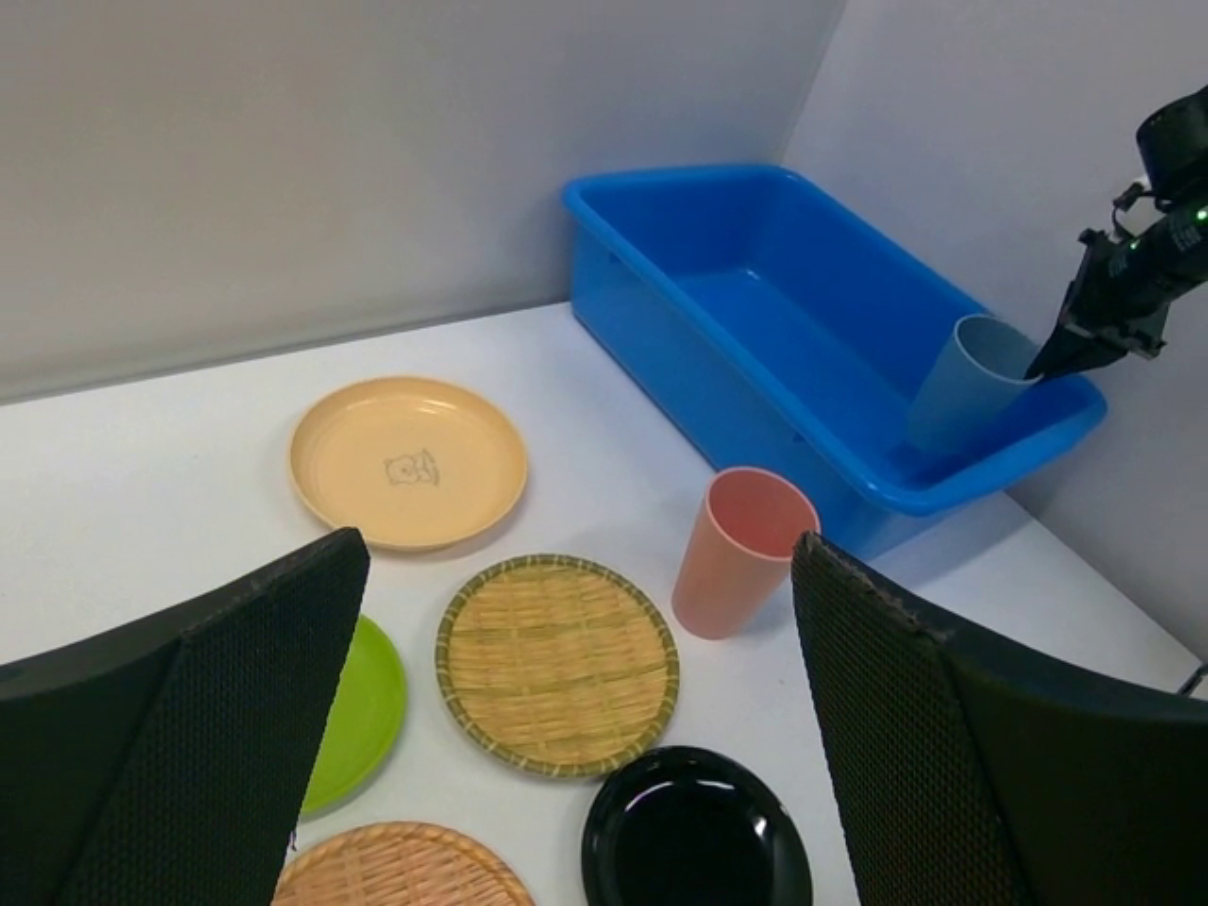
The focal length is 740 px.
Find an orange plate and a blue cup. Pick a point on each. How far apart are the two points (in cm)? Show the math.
Orange plate: pixel (412, 461), depth: about 65.0 cm
Blue cup: pixel (974, 378), depth: about 68.0 cm
Offset across the image: about 51.5 cm
Depth offset = 68.0 - 65.0 = 3.0 cm
Straight-line distance = sqrt(offset across the image^2 + depth offset^2) = sqrt(51.5^2 + 3.0^2) = 51.6 cm
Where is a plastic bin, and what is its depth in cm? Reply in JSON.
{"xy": [782, 331], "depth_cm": 94.8}
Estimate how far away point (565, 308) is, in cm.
88.2
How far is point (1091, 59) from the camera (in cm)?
68.3
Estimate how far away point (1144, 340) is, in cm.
58.4
